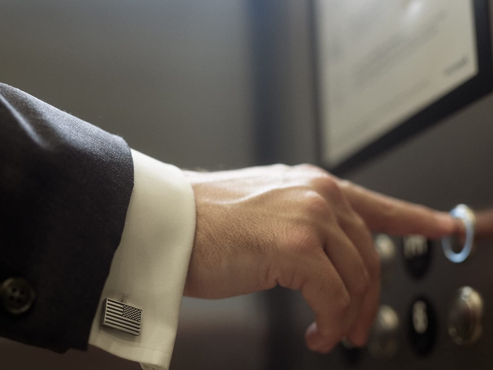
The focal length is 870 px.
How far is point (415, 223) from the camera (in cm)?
51.8
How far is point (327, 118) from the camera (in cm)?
70.6
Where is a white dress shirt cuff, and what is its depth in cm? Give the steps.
Pixel: (151, 264)
Opposite edges: (137, 361), (166, 164)
Size in the image = sqrt((166 - 137)^2 + (361 - 164)^2) = 199 px
True size ≈ 10.3 cm
Distance from the camera = focal length * true size / size in the image = 870 * 10.3 / 199 = 45.0 cm
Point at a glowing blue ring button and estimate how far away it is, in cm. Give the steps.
Pixel: (470, 233)
Opposite edges: (455, 262), (466, 206)
Size in the image = sqrt((466 - 455)^2 + (262 - 206)^2) = 57 px
True size ≈ 3.4 cm
Distance from the camera = focal length * true size / size in the image = 870 * 3.4 / 57 = 51.9 cm
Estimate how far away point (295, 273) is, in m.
0.466
